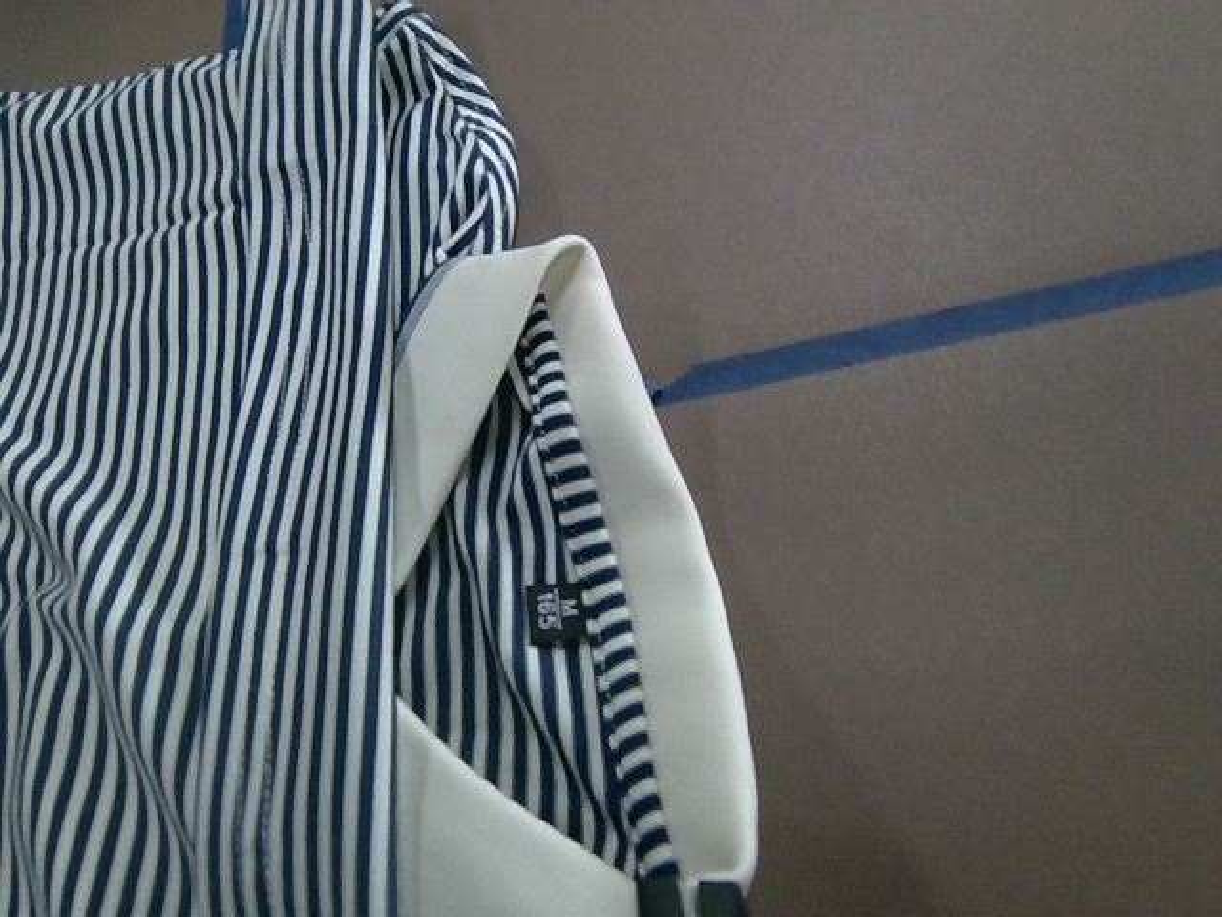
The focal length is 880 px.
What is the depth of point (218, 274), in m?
0.270
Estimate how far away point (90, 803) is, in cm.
20.7
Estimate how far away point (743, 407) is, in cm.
22.4
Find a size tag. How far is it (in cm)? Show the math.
Location: (554, 606)
Edge pixels: (556, 585), (556, 644)
Apparent span = 644 − 585 = 59 px
Actual span ≈ 1.3 cm
Distance = focal length × actual span ÷ apparent span = 880 × 1.3 ÷ 59 = 19.4 cm
